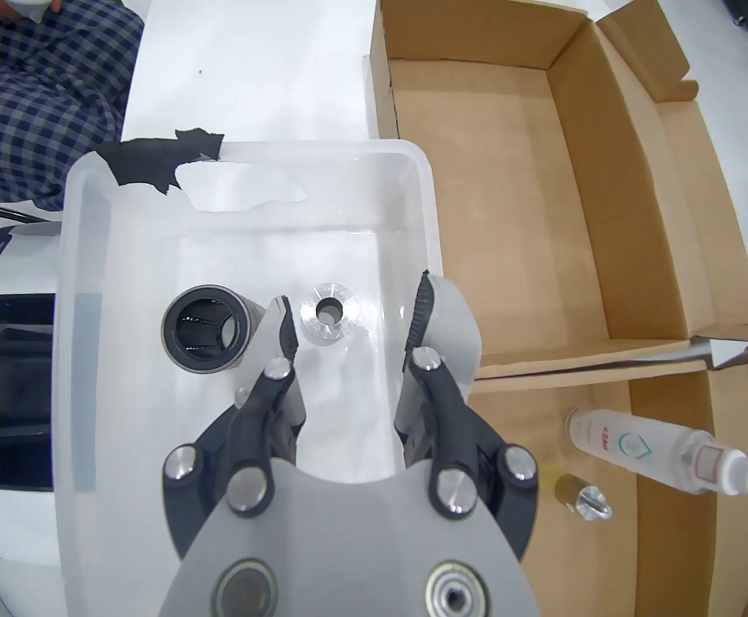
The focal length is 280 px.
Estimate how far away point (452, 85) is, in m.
0.280
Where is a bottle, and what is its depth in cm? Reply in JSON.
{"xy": [644, 448], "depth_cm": 16.8}
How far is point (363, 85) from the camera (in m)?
0.273
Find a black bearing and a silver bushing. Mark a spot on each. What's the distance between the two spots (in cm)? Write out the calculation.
Black bearing: at (203, 335), depth ~ 18.6 cm
Silver bushing: at (329, 319), depth ~ 19.2 cm
Offset in the image plane ~ 8.5 cm
Depth offset = 19.2 - 18.6 = 0.6 cm
Total distance = sqrt(offset in the image plane**2 + depth offset**2) = sqrt(8.5**2 + 0.6**2) = 8.5 cm
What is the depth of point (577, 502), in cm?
18.5
